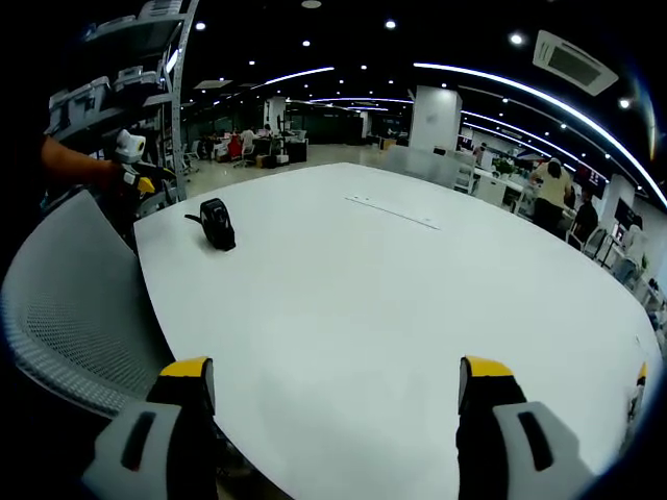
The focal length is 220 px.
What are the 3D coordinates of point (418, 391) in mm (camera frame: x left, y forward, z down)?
(-85, 190, 140)

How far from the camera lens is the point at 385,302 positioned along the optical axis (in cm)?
30.3

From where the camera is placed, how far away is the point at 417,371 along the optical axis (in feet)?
0.691

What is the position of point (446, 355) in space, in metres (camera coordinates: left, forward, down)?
(-0.134, 0.227, 0.120)

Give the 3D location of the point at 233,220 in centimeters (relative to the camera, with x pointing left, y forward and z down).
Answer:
(25.6, 50.0, -9.3)

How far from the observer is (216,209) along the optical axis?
1.185ft

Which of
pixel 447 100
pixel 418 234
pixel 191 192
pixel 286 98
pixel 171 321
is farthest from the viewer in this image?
pixel 286 98

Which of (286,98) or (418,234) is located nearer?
(418,234)

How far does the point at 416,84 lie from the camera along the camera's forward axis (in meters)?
4.595

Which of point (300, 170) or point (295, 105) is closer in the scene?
point (300, 170)

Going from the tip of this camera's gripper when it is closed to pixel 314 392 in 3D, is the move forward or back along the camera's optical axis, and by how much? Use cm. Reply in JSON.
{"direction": "forward", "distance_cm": 6.3}

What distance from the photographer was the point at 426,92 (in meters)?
4.646

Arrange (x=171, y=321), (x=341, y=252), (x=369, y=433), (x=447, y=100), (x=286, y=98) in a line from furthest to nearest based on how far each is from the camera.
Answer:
(x=286, y=98), (x=447, y=100), (x=341, y=252), (x=171, y=321), (x=369, y=433)

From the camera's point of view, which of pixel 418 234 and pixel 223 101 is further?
pixel 223 101

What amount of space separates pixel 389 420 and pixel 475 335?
174mm

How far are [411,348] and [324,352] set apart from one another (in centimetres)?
10.3

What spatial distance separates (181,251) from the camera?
37.4 centimetres

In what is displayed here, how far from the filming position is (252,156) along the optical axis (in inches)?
187.95

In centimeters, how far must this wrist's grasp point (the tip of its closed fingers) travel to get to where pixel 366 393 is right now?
10.1

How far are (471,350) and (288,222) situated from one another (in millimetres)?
445

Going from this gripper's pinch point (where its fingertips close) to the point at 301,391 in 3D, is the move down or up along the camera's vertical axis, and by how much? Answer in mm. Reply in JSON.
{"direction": "down", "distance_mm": 70}

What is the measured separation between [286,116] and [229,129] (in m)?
1.769

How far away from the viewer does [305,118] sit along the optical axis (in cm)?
558.7

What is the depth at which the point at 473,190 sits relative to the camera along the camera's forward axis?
2.564 m

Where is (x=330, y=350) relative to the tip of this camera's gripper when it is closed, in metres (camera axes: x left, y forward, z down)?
(0.011, 0.107, 0.043)

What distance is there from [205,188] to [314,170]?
335.7cm

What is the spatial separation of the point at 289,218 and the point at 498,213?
877mm
